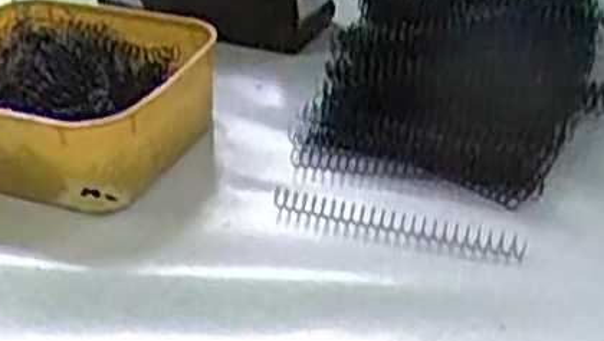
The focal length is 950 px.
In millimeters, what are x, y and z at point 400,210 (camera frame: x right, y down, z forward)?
(58, 23, 568)

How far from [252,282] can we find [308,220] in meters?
0.072

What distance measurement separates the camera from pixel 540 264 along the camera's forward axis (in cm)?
52.8

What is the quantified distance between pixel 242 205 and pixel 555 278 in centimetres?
19.0

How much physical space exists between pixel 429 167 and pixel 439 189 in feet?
0.093

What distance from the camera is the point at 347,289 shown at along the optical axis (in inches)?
20.34

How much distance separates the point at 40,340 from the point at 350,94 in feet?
0.870

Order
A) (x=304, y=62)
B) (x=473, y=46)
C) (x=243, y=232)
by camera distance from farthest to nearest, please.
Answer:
(x=304, y=62)
(x=473, y=46)
(x=243, y=232)

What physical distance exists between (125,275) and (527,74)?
27.5cm

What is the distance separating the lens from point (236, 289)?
523 millimetres

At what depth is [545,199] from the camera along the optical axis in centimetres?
57.8

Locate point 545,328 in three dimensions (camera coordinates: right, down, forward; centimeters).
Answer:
(12.2, 7.9, 49.4)

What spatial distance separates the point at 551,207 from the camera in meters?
0.568

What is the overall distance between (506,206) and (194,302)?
193 mm

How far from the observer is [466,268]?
534mm

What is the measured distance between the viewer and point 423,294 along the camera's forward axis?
515mm

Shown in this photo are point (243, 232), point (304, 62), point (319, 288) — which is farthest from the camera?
point (304, 62)

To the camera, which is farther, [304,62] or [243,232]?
[304,62]

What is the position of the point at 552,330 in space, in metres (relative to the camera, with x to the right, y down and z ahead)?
(0.126, 0.080, 0.495)

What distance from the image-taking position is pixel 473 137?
61.2cm

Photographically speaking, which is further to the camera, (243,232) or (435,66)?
(435,66)

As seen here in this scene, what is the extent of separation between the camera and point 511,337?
0.488m
